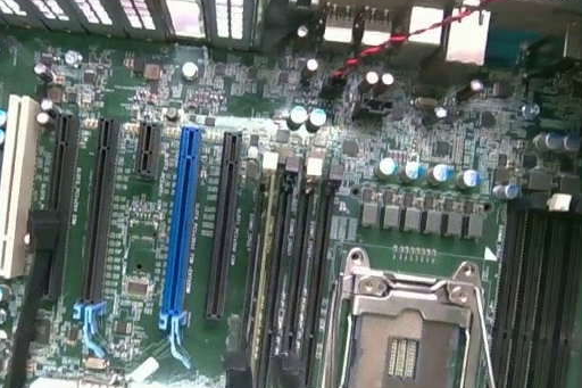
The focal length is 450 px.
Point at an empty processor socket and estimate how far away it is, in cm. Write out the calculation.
Location: (406, 345)
Endpoints: (335, 328), (481, 343)
Size in pixels = √((481 − 335)² + (343 − 328)²) = 147 px
Real size ≈ 7.3 cm
Distance from the camera = focal length × real size / size in pixels = 450 × 7.3 / 147 = 22.3 cm
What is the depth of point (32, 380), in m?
0.226
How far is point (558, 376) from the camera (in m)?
0.222
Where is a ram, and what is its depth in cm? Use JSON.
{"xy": [266, 288], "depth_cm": 22.2}
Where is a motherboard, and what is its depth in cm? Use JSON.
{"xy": [142, 219], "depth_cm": 22.4}
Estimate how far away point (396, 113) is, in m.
0.222
